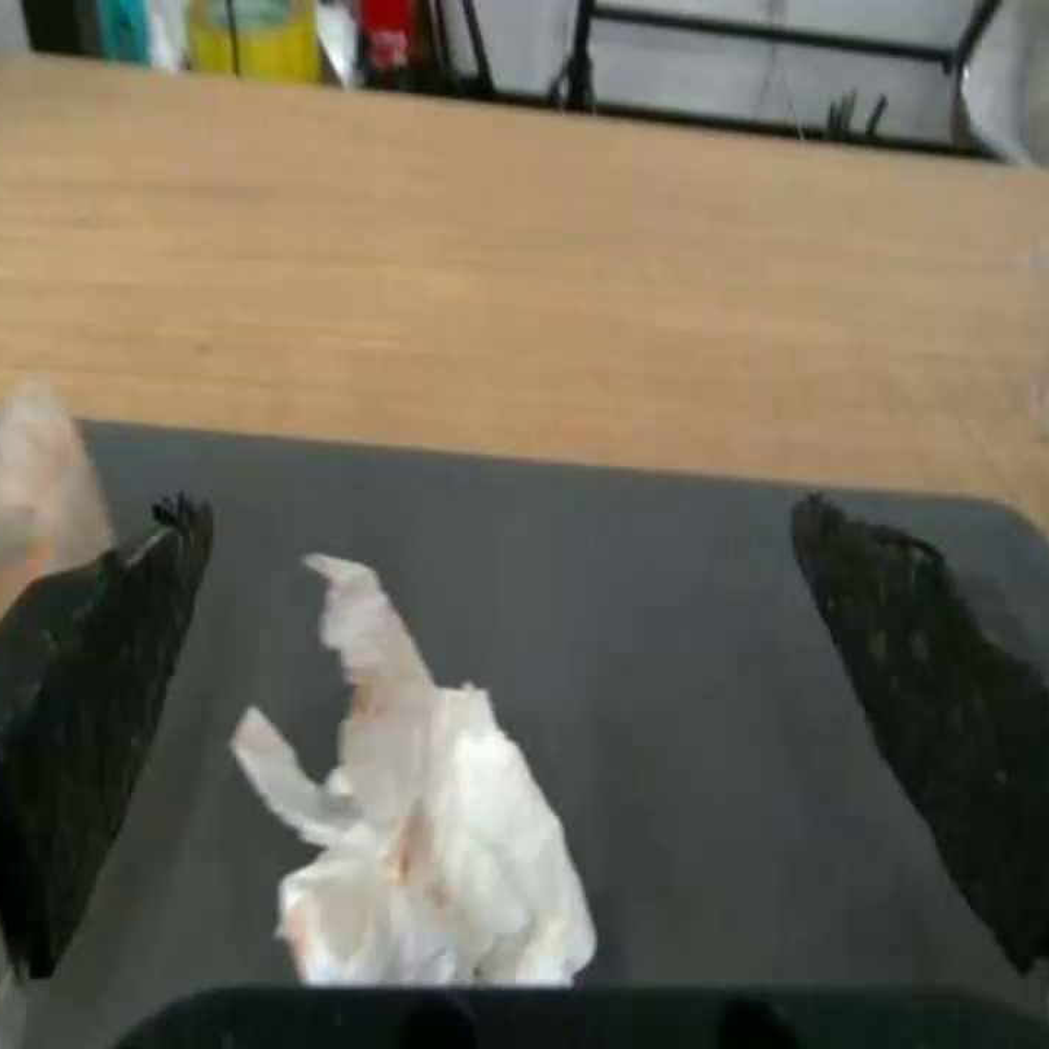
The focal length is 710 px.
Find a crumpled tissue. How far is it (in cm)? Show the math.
Position in the image: (423, 832)
Opposite edges: (272, 812), (520, 749)
Size in pixels = √((520 - 272)² + (812 - 749)²) = 256 px
Actual size ≈ 5.1 cm
Depth = focal length · actual size / size in pixels = 710 · 5.1 / 256 = 14.1 cm
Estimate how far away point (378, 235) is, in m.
0.319
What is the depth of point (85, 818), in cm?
8.4
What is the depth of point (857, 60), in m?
2.540
